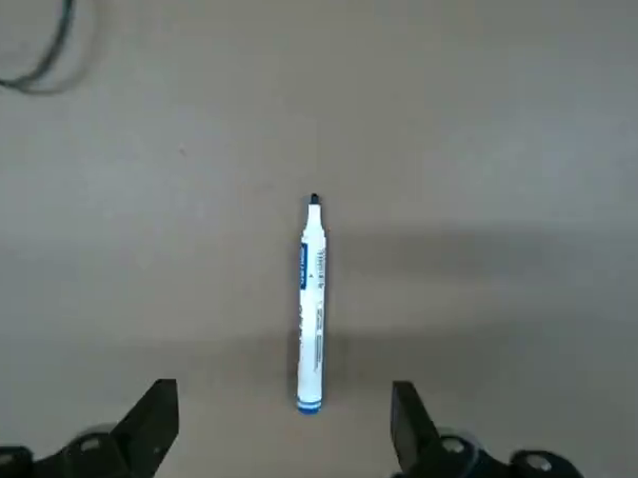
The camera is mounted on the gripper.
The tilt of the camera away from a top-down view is 3°.
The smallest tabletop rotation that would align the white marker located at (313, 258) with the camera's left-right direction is 88°.
